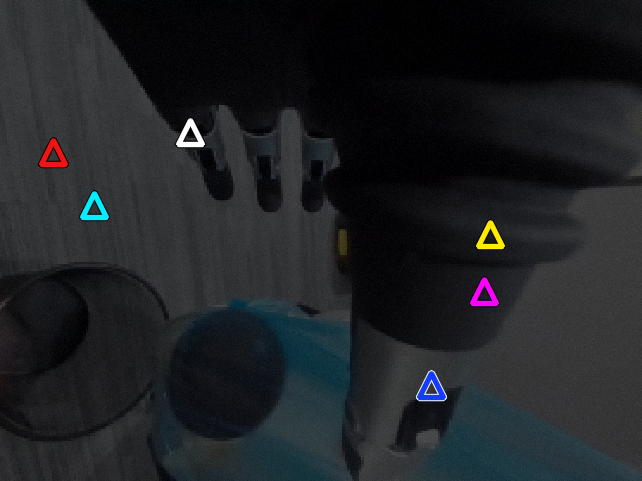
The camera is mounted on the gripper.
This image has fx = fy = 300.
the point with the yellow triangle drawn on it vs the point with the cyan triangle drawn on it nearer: point with the yellow triangle drawn on it
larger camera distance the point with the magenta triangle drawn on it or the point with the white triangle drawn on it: point with the white triangle drawn on it
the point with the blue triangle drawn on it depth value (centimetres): 7.3
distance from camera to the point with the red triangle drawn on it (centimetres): 49.2
